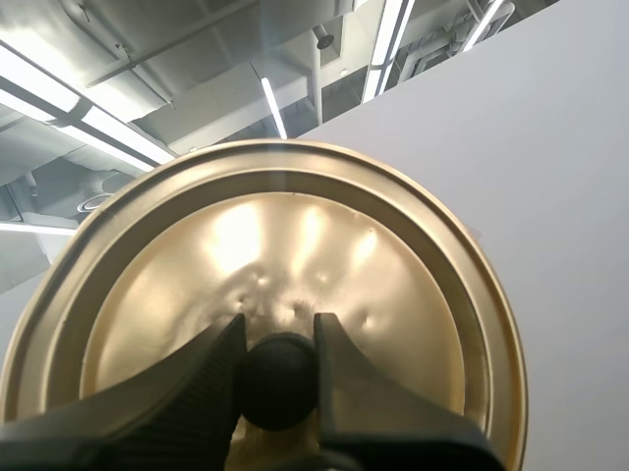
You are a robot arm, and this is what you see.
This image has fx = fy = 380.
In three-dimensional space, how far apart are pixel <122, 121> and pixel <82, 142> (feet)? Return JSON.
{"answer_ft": 1.3}
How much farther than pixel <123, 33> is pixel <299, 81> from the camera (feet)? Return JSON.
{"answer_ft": 6.0}
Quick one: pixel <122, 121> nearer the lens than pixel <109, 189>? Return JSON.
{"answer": true}
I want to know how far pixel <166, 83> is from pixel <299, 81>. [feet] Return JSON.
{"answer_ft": 5.2}
